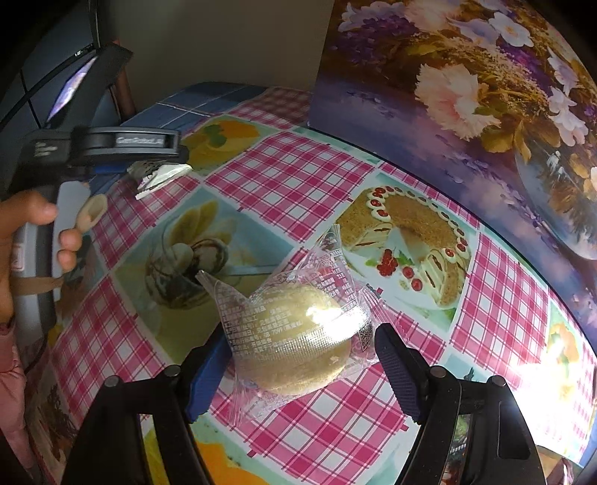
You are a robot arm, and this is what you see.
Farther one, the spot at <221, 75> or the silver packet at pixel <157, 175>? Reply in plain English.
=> Comparing the spot at <221, 75> with the silver packet at pixel <157, 175>, the object at greater depth is the spot at <221, 75>.
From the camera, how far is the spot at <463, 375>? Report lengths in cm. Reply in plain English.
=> The estimated depth of the spot at <463, 375> from the camera is 11.4 cm.
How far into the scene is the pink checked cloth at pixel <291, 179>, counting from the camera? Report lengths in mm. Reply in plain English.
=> The estimated depth of the pink checked cloth at pixel <291, 179> from the camera is 199 mm.
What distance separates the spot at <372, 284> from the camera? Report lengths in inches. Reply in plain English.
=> The distance from the camera to the spot at <372, 284> is 5.8 in.
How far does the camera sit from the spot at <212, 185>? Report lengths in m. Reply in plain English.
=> From where the picture was taken, the spot at <212, 185> is about 0.196 m away.
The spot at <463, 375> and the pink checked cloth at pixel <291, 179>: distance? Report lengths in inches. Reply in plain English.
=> distance from the spot at <463, 375> to the pink checked cloth at pixel <291, 179> is roughly 8.3 in
